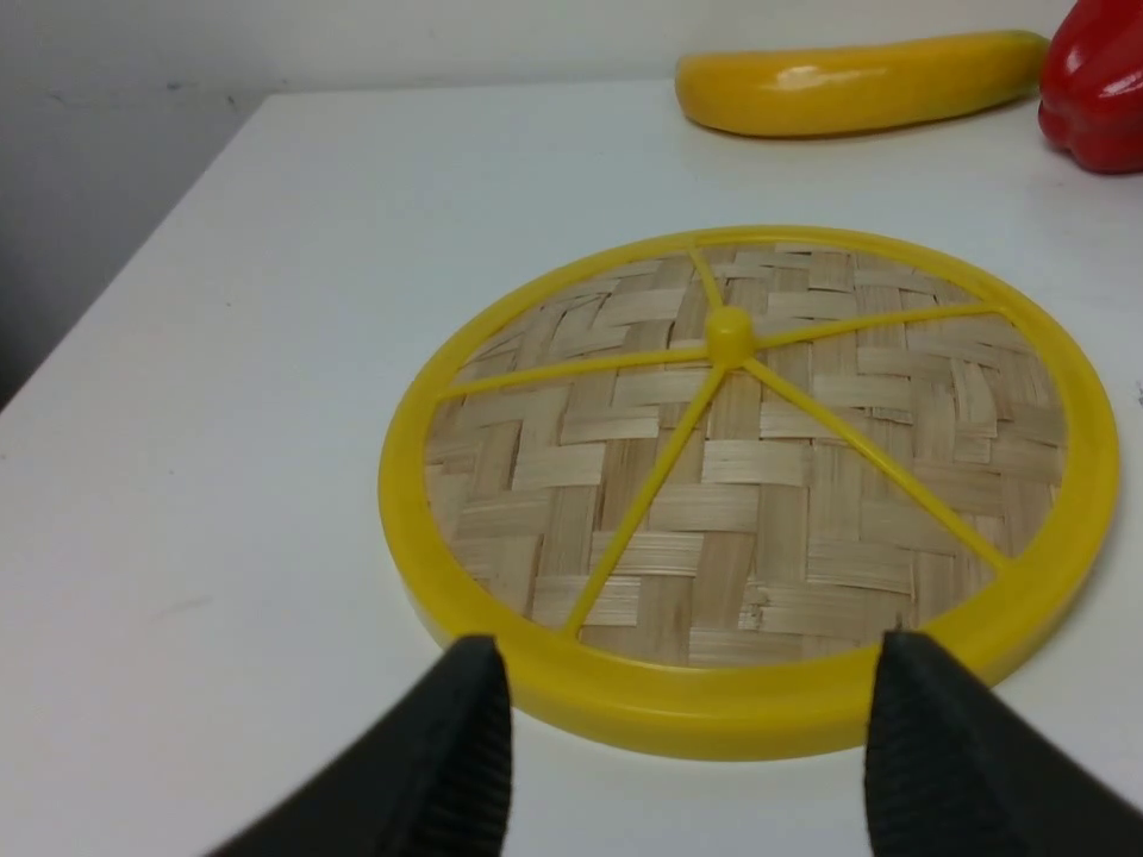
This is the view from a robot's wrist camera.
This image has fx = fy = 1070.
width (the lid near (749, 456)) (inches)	8
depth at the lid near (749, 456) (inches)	12
